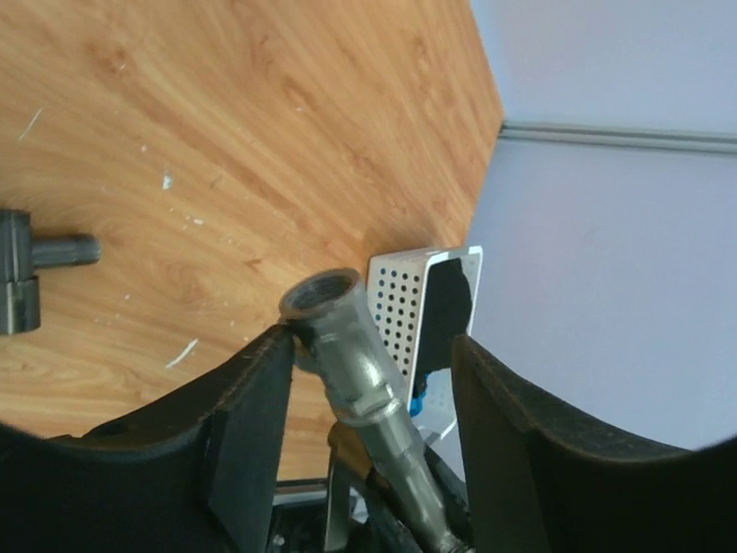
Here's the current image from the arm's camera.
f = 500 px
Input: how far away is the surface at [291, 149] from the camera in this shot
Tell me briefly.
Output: That's 18.3 inches.
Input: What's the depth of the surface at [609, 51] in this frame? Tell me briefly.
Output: It's 29.9 inches away.
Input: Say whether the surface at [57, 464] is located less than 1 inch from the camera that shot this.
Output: no
